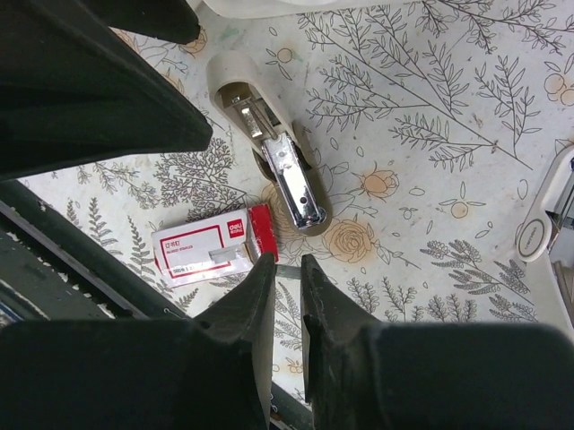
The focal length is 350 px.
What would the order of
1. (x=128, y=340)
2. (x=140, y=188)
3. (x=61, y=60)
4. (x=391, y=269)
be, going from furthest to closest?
(x=140, y=188) → (x=391, y=269) → (x=61, y=60) → (x=128, y=340)

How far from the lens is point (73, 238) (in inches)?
10.17

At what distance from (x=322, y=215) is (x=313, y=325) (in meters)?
0.120

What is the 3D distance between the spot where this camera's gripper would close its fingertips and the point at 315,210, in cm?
5.2

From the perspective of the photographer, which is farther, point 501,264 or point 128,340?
point 501,264

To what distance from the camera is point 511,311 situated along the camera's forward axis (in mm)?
203

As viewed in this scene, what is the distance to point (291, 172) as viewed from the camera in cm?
18.6

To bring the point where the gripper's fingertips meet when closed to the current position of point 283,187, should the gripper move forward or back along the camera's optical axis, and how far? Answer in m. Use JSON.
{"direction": "forward", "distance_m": 0.041}

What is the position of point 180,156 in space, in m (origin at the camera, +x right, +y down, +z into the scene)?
(-0.070, -0.040, 0.223)

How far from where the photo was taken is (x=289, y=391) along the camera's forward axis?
245 mm

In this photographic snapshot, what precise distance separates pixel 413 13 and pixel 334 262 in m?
0.144

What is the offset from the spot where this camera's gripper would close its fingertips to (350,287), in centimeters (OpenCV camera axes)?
(3.8, 2.4, 7.0)

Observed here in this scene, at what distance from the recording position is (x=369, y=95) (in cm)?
19.4

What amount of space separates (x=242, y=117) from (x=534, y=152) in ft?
0.501

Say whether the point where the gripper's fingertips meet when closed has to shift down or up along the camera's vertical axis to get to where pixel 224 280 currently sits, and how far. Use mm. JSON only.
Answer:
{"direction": "down", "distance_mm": 23}

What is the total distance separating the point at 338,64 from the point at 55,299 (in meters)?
0.266

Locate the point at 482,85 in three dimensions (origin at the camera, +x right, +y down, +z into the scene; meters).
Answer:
(0.101, -0.070, 0.182)

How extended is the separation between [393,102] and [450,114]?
0.102 feet

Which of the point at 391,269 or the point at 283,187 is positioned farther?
the point at 391,269

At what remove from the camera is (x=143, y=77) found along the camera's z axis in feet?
0.327

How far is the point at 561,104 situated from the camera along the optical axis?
17.6cm

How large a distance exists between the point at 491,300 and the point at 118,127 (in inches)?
8.28

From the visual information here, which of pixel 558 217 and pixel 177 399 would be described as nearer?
pixel 177 399

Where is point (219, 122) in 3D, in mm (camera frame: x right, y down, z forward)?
(-43, -59, 214)

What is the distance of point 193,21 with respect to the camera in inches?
6.03

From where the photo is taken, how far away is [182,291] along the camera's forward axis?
24.4 centimetres

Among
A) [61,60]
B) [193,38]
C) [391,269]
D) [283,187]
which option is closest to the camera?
[61,60]
